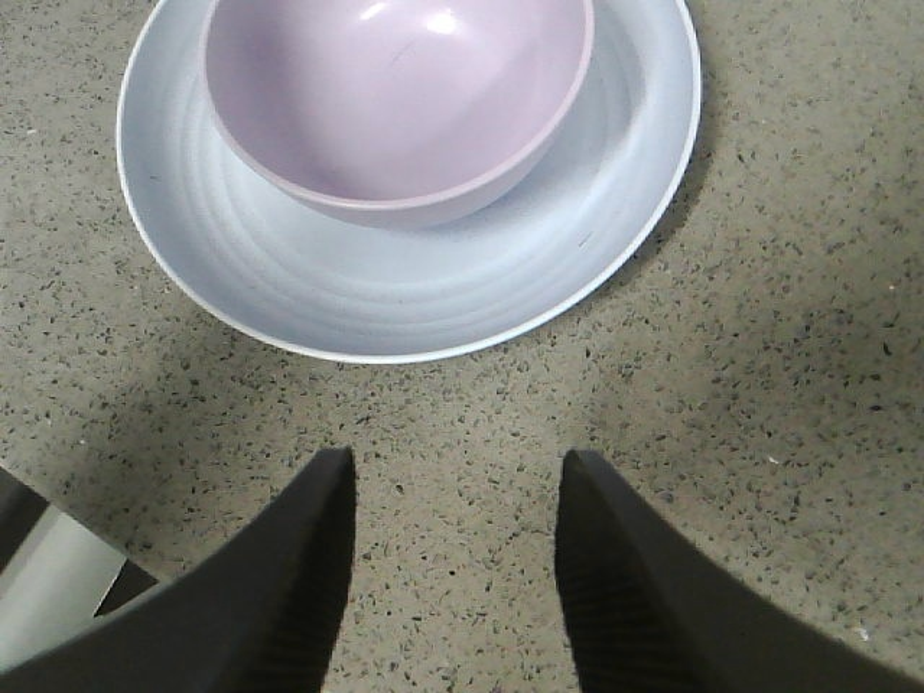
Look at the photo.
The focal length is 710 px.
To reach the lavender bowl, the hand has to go left.
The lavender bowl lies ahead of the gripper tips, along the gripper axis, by 7.9 in.
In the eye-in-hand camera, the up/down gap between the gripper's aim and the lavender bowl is 1.8 in up.
